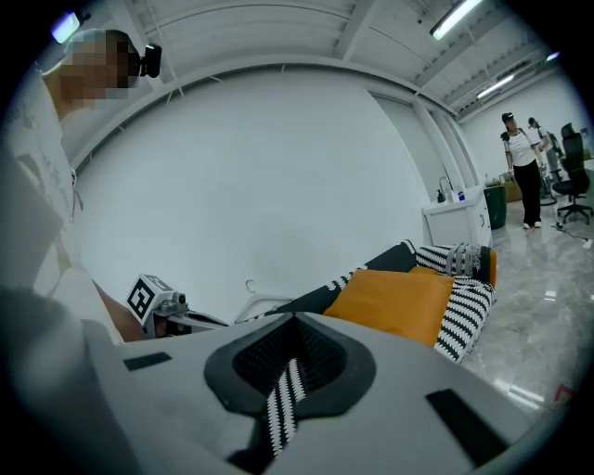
**How far off is the point at (294, 267) from whoever took this picture, in cm? No need to be exact.**
82

**Let me know the depth of the point at (368, 182). Measure in cm. No need to be exact.**
97

**does the point at (369, 288) sit closer to the lens than the point at (355, 276) does
True or false?**
true

